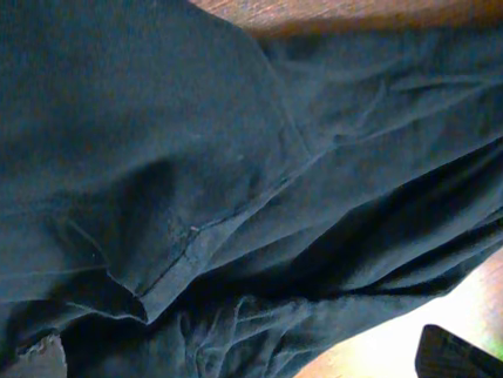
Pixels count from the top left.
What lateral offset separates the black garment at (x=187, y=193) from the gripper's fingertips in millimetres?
19 mm to the left
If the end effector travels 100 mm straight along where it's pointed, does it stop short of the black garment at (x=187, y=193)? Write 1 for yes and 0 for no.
0
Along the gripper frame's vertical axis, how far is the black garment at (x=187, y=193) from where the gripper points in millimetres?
20 mm up
